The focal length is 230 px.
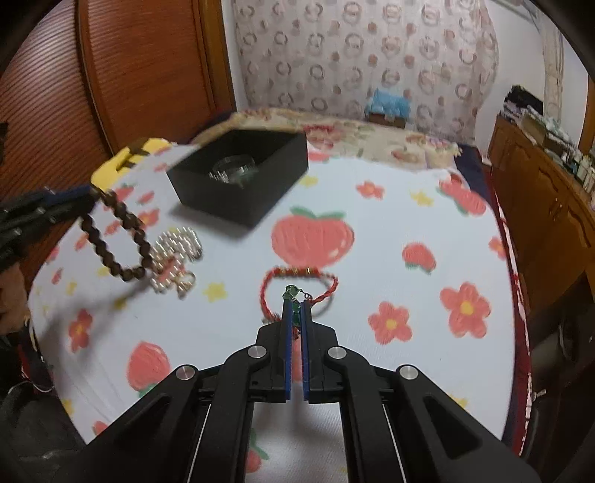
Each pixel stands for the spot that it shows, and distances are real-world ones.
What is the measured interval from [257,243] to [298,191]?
0.089m

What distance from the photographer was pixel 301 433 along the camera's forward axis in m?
0.112

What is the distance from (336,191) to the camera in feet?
0.865

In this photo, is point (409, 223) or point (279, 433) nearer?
point (279, 433)

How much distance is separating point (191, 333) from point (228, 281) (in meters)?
0.057

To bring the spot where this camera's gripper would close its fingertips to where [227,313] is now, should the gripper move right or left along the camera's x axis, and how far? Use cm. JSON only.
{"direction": "left", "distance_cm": 5.7}

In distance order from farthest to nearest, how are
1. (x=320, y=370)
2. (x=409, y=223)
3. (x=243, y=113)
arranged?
(x=243, y=113)
(x=409, y=223)
(x=320, y=370)

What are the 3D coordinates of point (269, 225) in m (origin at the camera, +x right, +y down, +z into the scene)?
(-0.028, -0.026, 0.234)

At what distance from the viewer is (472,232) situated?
0.206 metres

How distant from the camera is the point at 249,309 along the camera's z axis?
17.6 centimetres

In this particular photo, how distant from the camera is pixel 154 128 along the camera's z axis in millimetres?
837

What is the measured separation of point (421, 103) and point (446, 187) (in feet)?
5.979

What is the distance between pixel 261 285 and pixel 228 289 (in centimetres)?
2.9

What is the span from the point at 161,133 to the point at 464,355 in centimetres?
128.9

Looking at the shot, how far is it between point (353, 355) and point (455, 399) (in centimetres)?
12.1

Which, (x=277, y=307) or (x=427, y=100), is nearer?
(x=277, y=307)

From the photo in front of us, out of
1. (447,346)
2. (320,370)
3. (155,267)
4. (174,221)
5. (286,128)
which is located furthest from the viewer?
(286,128)

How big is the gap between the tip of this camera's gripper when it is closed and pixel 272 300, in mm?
55

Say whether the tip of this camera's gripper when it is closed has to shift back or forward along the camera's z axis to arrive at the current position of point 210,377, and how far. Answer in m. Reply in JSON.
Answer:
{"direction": "back", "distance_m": 0.059}

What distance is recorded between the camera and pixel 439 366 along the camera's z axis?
128 millimetres

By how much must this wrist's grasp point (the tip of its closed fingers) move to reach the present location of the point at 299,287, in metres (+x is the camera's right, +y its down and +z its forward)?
(0.001, -0.007, 0.056)

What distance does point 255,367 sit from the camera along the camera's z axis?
0.235 feet

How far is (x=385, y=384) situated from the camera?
66 mm

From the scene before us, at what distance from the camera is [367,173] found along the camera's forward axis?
286 millimetres

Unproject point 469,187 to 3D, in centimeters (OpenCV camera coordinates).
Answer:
(69.6, -25.4, 70.2)

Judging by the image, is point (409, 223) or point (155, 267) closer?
point (155, 267)

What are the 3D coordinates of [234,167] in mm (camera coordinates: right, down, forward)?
(-96, -127, 325)
